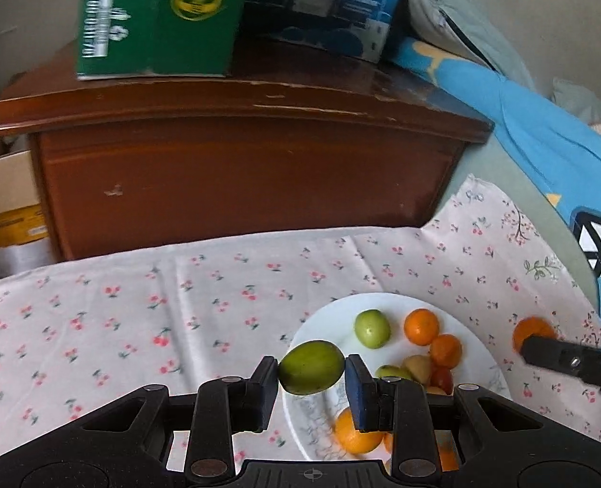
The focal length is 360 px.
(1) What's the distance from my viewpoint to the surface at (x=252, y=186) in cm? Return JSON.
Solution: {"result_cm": 33.0}
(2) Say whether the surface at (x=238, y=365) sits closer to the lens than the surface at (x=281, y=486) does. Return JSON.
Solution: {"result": false}
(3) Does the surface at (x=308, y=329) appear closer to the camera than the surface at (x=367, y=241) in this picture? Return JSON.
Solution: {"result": true}
